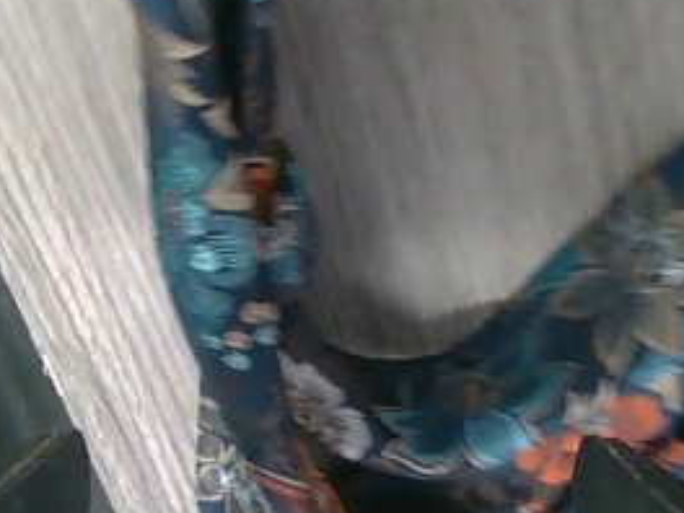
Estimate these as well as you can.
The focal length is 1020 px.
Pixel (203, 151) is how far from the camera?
Estimated at 14 centimeters.
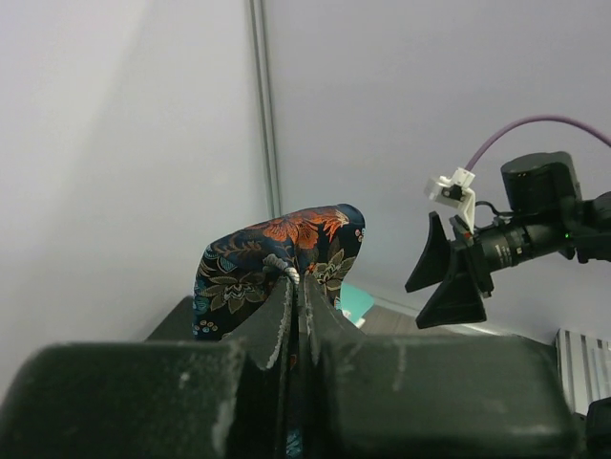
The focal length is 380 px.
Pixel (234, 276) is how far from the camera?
Estimated at 16 centimeters.
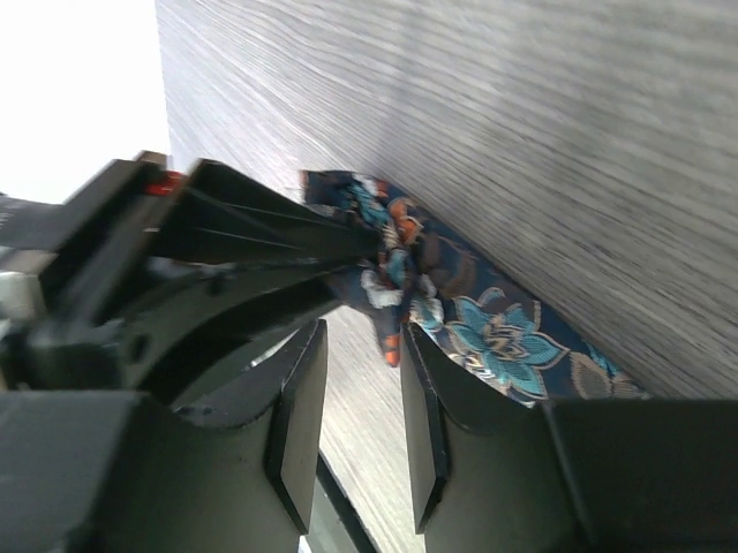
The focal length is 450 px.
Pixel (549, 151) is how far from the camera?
Estimated at 13 centimeters.
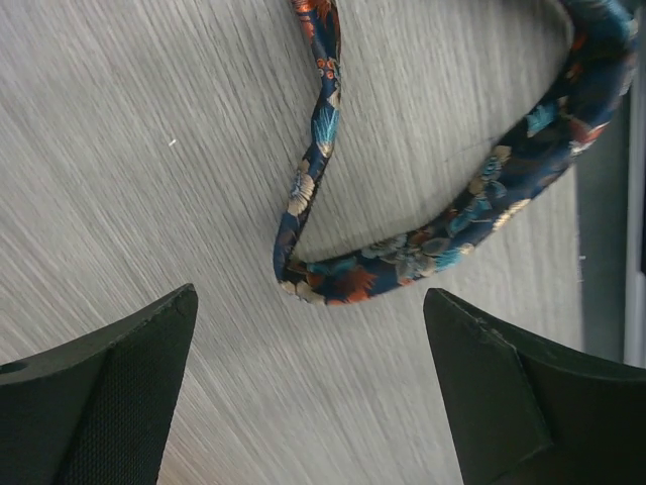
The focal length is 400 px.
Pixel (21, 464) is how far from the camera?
Estimated at 6 centimeters.
